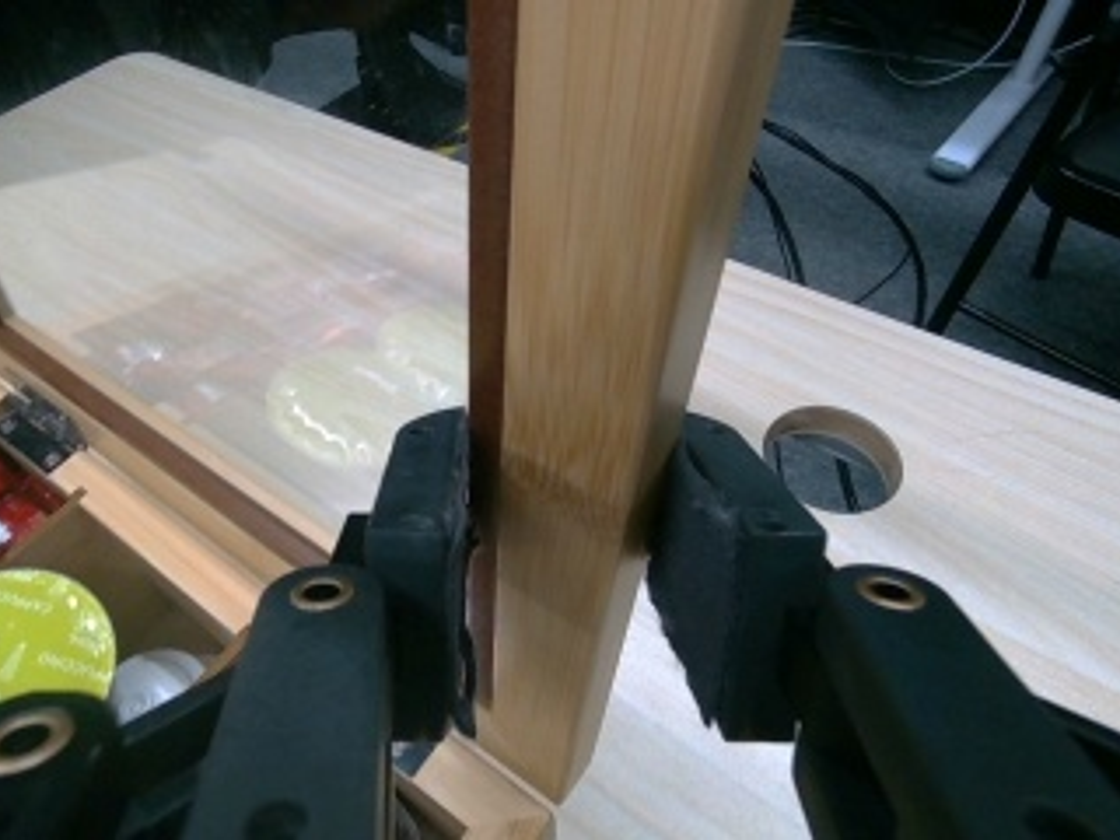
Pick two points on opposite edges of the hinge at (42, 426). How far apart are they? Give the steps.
True span: about 1.7 cm
Edges: (21, 454), (58, 407)
Apparent span = sqrt((58 - 21)^2 + (454 - 407)^2) = 60 px
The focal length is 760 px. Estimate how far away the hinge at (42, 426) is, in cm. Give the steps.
Distance from the camera = focal length * true span / apparent span = 760 * 1.7 / 60 = 21.5 cm
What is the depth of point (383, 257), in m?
0.379
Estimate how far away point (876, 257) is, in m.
1.302
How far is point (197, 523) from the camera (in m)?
0.197
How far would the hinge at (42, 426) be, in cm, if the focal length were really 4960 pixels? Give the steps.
Distance from the camera = focal length * true span / apparent span = 4960 * 1.7 / 60 = 140.5 cm
